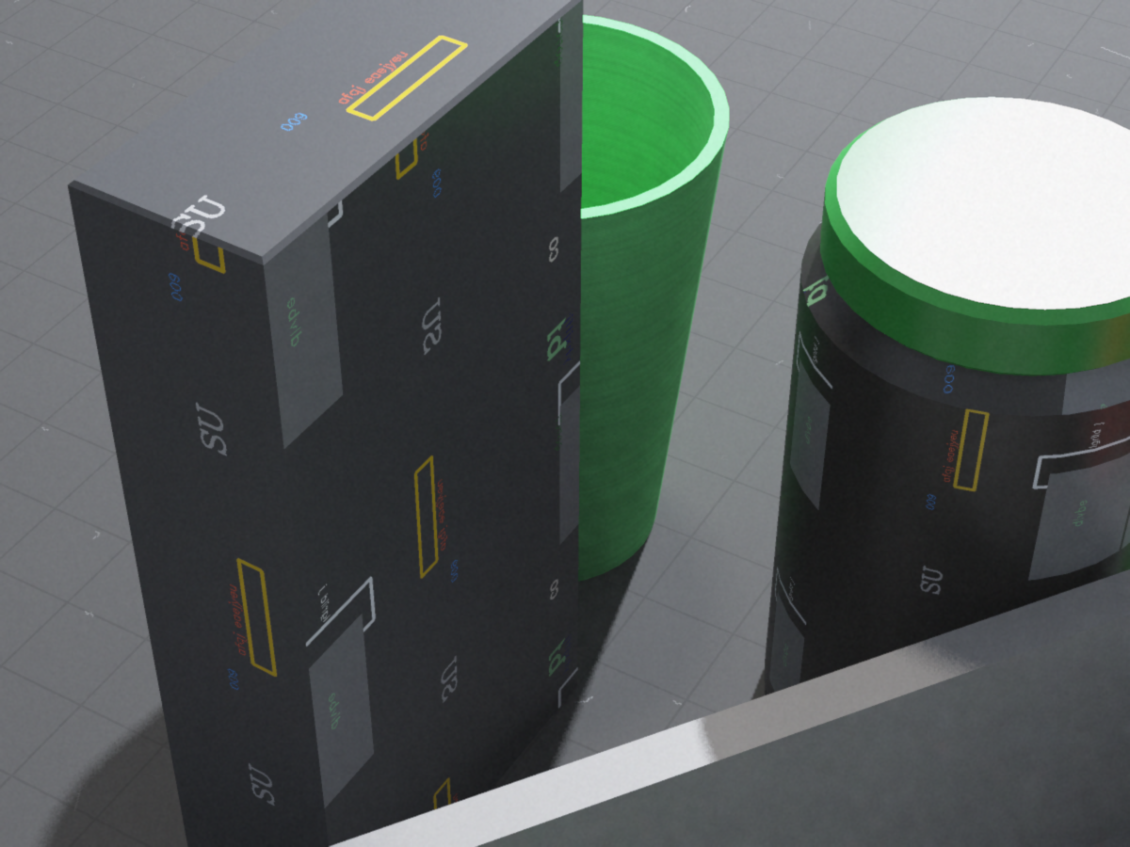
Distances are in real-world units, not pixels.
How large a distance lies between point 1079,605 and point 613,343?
0.113 metres

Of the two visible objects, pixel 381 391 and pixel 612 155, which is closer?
pixel 381 391

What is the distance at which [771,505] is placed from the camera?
53.5 centimetres

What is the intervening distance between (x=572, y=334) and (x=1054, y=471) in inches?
3.71

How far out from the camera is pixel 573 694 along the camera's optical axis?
48.9 centimetres

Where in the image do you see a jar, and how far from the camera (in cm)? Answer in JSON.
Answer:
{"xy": [955, 382], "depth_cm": 38.4}

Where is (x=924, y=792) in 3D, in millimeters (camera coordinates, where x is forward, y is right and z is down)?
(413, 68, 70)

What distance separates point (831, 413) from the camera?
0.407 metres

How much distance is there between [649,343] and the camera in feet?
1.531

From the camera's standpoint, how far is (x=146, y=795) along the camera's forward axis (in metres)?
0.467

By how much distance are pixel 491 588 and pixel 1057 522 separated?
11.0 centimetres

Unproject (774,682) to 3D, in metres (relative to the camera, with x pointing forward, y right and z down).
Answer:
(0.472, 0.045, 0.056)

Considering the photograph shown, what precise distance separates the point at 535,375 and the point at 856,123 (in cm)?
27.8

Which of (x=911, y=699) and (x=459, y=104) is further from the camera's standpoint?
(x=911, y=699)

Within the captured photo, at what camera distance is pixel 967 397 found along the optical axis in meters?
0.384

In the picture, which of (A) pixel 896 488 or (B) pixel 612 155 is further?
(B) pixel 612 155

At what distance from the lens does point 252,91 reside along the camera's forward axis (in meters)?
0.350

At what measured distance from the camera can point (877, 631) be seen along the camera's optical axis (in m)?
0.428
